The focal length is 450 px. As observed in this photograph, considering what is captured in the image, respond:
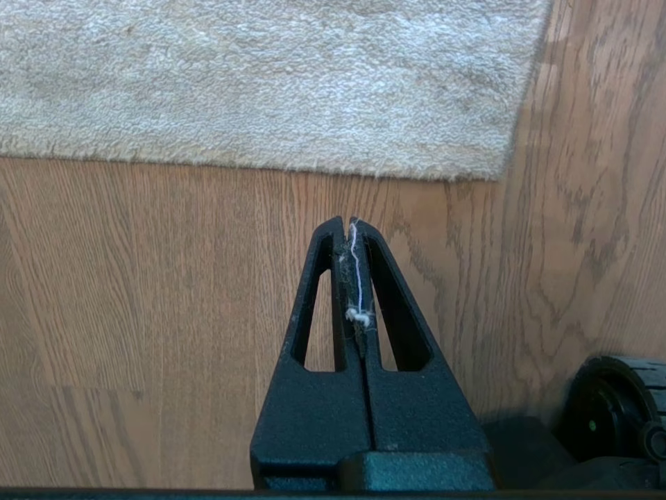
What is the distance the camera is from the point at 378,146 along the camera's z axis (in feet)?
1.312

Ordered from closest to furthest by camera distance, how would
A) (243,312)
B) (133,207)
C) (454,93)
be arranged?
1. (454,93)
2. (133,207)
3. (243,312)

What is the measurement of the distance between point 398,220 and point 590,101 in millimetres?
198

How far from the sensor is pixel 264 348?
0.509 m

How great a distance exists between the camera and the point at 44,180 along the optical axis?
42.8cm

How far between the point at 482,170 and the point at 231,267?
10.38 inches

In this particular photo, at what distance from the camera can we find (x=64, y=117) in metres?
0.395

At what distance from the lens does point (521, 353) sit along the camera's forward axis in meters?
0.522

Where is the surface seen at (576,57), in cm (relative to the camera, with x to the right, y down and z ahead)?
(20.9, -16.5, 39.9)

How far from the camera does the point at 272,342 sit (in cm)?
50.7

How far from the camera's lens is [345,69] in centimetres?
38.5

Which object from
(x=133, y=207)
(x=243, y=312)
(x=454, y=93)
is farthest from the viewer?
(x=243, y=312)

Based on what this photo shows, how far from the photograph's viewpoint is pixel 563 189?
44.6 centimetres

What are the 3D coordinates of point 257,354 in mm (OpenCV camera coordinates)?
(-88, 120, 513)

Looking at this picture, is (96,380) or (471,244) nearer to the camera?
(471,244)

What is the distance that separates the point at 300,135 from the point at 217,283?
0.183 metres

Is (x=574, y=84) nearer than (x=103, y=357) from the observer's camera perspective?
Yes

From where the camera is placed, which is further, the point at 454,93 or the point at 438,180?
the point at 438,180

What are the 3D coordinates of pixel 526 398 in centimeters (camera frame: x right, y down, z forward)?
(23.0, 17.8, 54.8)

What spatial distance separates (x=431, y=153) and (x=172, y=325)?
12.96 inches

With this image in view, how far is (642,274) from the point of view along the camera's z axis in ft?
1.587

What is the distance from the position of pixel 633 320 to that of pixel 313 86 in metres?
0.423

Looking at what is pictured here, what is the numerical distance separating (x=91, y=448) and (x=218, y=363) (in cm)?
23.4
